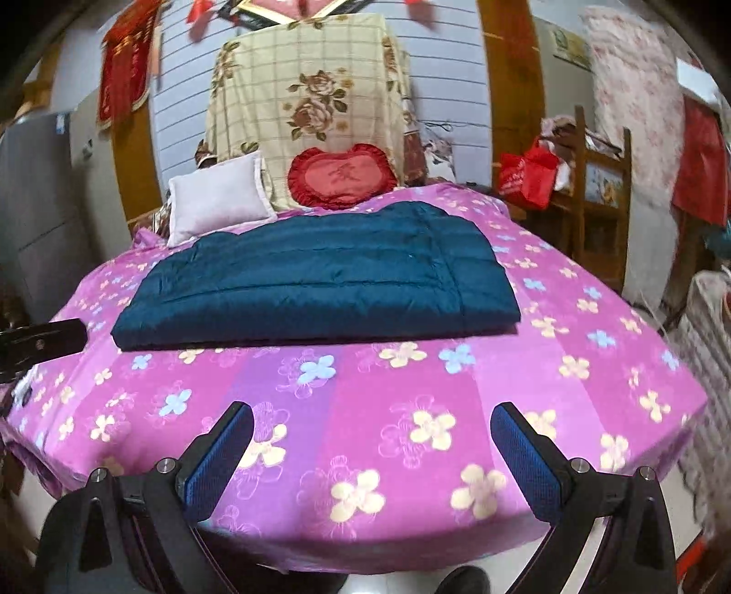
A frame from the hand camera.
(1) Locate the bed with one point.
Solution: (366,457)
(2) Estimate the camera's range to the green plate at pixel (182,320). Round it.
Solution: No green plate visible.
